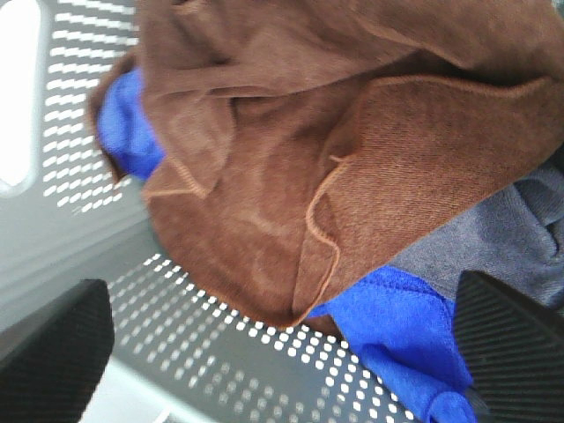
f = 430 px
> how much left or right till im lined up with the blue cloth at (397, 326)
right by 7.8 centimeters
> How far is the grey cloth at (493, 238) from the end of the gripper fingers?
about 18.1 centimeters
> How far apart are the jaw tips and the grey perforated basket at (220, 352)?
about 18.2 centimeters
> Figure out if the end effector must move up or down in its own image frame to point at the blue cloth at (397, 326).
down
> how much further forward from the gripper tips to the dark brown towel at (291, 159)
about 16.6 centimeters
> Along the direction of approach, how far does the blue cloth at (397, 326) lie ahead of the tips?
about 13.1 centimeters
